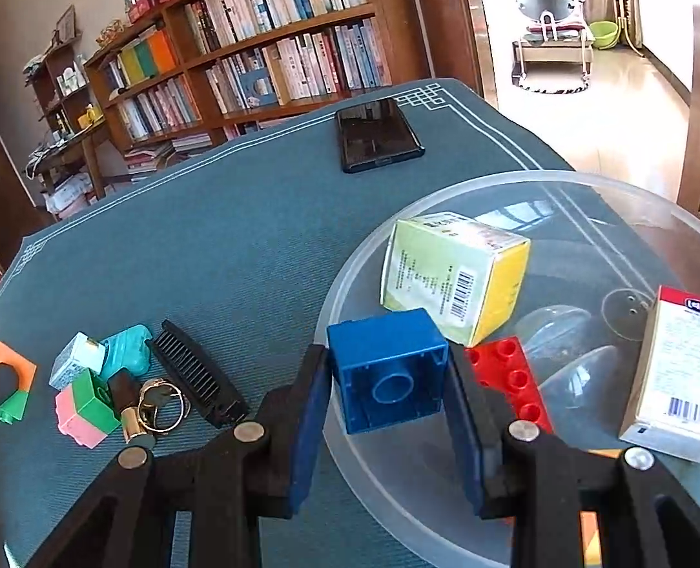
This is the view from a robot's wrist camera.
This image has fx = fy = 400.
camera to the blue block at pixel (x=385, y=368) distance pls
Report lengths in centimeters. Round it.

11 centimeters.

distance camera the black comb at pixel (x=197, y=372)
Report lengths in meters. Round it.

The depth is 0.22 meters.

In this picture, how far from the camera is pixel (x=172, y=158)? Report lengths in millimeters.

1574 millimeters or so.

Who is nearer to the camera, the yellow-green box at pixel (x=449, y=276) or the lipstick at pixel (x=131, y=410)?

The yellow-green box, it seems.

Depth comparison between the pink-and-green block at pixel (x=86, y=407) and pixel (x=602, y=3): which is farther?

Pixel (x=602, y=3), by depth.

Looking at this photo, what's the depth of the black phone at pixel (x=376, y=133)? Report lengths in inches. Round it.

Depth: 15 inches.

